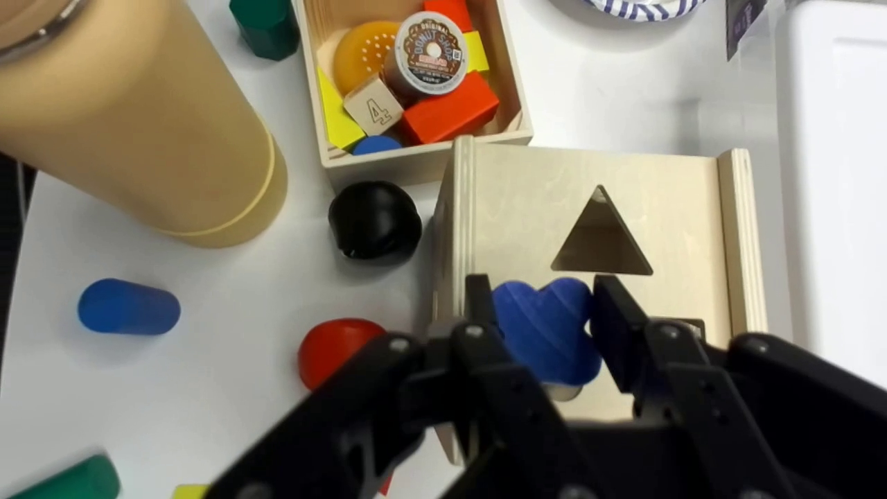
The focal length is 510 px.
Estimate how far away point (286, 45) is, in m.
0.365
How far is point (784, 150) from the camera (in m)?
0.277
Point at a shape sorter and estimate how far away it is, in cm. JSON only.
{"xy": [520, 208], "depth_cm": 23.1}
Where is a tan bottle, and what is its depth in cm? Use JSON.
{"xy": [173, 139], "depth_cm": 20.6}
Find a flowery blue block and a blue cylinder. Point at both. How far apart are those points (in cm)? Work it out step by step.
Flowery blue block: pixel (544, 333), depth ≈ 16.7 cm
Blue cylinder: pixel (129, 305), depth ≈ 27.4 cm
Difference across the image ≈ 20.3 cm
Depth difference = 27.4 - 16.7 = 10.7 cm
Distance = √(difference across the image² + depth difference²) = √(20.3² + 10.7²) = 22.9 cm
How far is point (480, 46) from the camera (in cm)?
36.3
